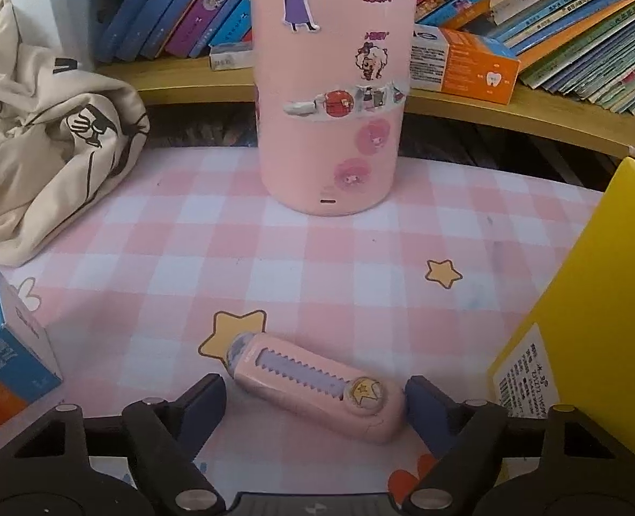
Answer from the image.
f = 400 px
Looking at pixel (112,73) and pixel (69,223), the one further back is pixel (112,73).
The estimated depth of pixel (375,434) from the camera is 141 mm.
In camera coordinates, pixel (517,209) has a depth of 247 mm.
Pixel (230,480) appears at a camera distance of 134 mm.
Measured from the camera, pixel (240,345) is 164 mm away.
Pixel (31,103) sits 204 mm from the camera.
